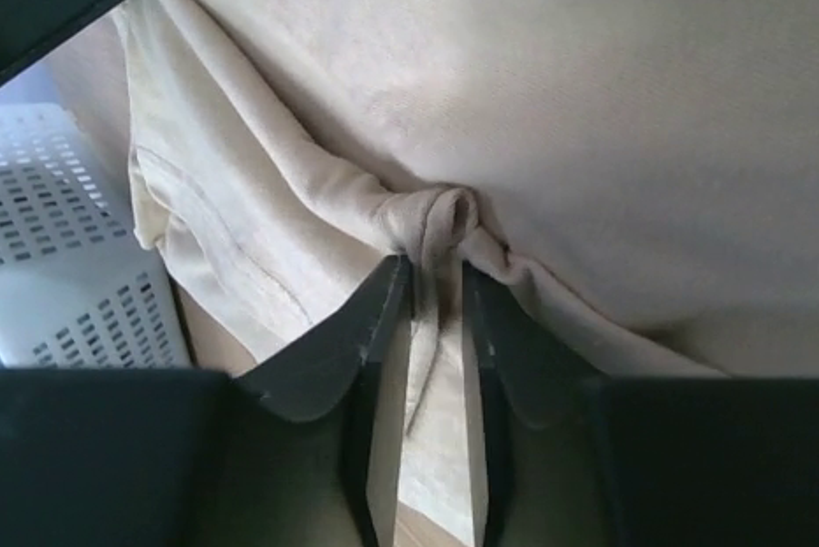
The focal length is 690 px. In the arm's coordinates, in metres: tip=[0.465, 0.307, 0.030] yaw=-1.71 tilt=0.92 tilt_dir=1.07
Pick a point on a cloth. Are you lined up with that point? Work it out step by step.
Cloth: pixel (637, 41)
Spot straight below the gripper: (432, 268)
Gap right in the picture ≈ 0.037 m
Gap up in the picture ≈ 0.063 m
Picture right, in the arm's axes = (cos(yaw), sin(yaw)) = (cos(-1.71), sin(-1.71)) = (-0.139, -0.990)
Picture up, in the arm's axes = (-sin(yaw), cos(yaw)) = (0.990, -0.139)
Move = gap right × picture right + gap up × picture up = 0.037 × (-0.139, -0.990) + 0.063 × (0.990, -0.139) = (0.057, -0.045) m
New position = tip + move = (0.465, 0.307) + (0.057, -0.045) = (0.522, 0.262) m
Distance to move = √(0.057² + (-0.045)²) = 0.073 m
Lined up (within 0.02 m)? 0.073 ≥ 0.02, so no
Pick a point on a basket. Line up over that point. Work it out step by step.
Basket: pixel (65, 292)
Spot straight below the gripper: (432, 268)
Gap right in the picture ≈ -0.275 m
Gap up in the picture ≈ -0.174 m
Picture right, in the arm's axes = (cos(yaw), sin(yaw)) = (cos(-1.71), sin(-1.71)) = (-0.139, -0.990)
Picture up, in the arm's axes = (-sin(yaw), cos(yaw)) = (0.990, -0.139)
Move = gap right × picture right + gap up × picture up = -0.275 × (-0.139, -0.990) + (-0.174) × (0.990, -0.139) = (-0.134, 0.296) m
New position = tip + move = (0.465, 0.307) + (-0.134, 0.296) = (0.331, 0.603) m
Distance to move = √((-0.134)² + 0.296²) = 0.325 m
Lined up before the move (within 0.02 m)? 0.325 ≥ 0.02, so no
